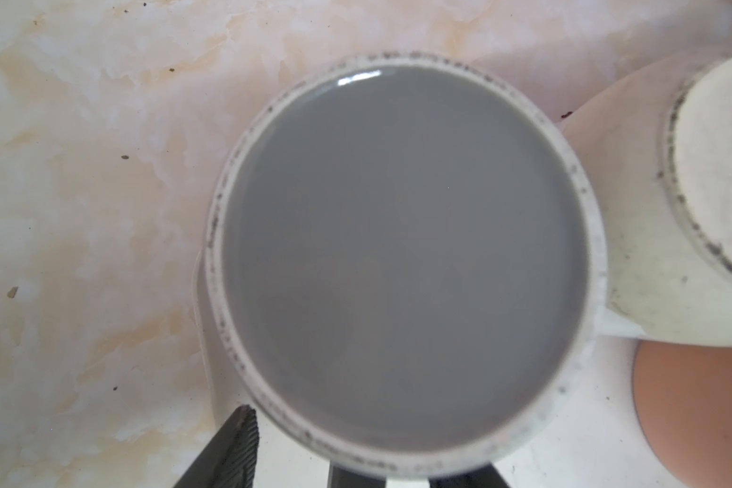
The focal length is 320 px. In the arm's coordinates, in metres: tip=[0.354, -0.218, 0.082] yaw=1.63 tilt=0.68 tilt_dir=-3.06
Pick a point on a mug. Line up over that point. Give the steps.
Mug: pixel (680, 149)
Spot straight below the gripper: (337, 382)
Error right in the picture ~ 0.091 m
Error up in the picture ~ 0.070 m
Picture right, in the arm's axes = (cos(yaw), sin(yaw)) = (cos(1.63), sin(1.63)) = (-0.059, 0.998)
Picture up, in the arm's axes = (-sin(yaw), cos(yaw)) = (-0.998, -0.059)
Move = error right * picture right + error up * picture up = 0.091 * (-0.059, 0.998) + 0.070 * (-0.998, -0.059) = (-0.075, 0.087) m
New position = tip + move = (0.354, -0.218) + (-0.075, 0.087) = (0.279, -0.131) m
Length of the move = sqrt((-0.075)**2 + 0.087**2) = 0.115 m
Lined up before the move (within 0.02 m)? 0.115 >= 0.02, so no
